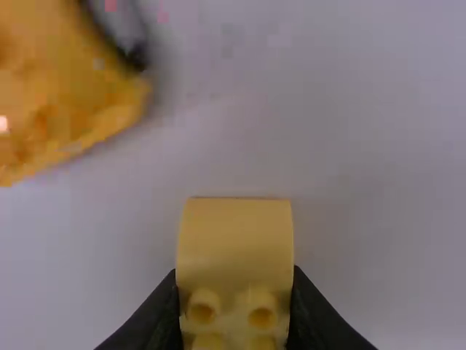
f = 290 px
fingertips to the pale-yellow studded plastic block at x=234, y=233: 25 mm
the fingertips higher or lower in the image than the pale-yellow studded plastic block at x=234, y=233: lower
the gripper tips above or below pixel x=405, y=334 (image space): above
